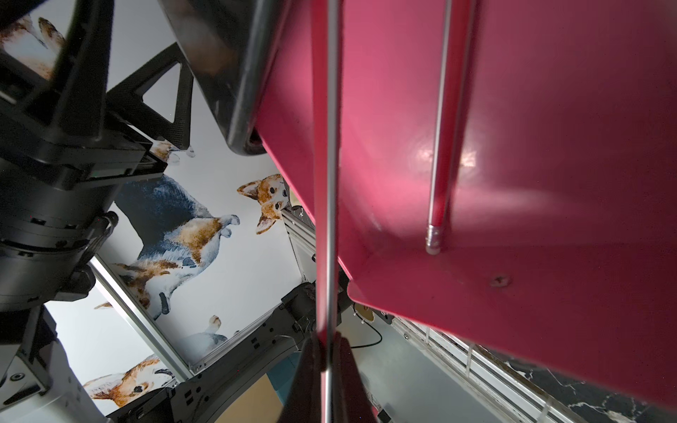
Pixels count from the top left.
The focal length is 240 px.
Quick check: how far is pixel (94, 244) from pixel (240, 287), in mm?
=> 537 mm
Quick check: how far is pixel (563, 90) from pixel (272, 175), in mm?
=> 636 mm
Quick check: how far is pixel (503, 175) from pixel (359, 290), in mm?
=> 85 mm
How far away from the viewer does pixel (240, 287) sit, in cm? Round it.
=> 69 cm
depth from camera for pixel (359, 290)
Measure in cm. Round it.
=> 13 cm
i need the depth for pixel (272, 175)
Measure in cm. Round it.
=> 66 cm
